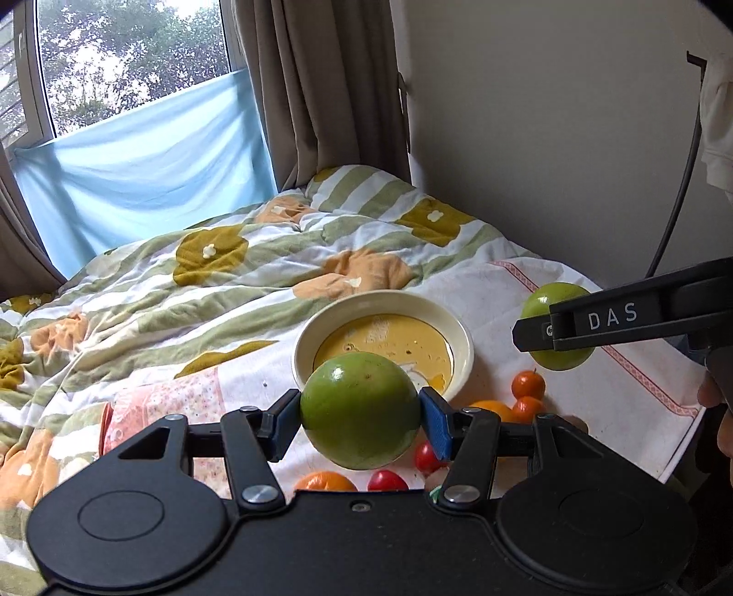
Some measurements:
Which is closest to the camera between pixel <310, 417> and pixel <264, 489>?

Looks like pixel <264, 489>.

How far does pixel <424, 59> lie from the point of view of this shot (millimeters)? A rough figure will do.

It's roughly 1052mm from the lens.

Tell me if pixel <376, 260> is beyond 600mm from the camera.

Yes.

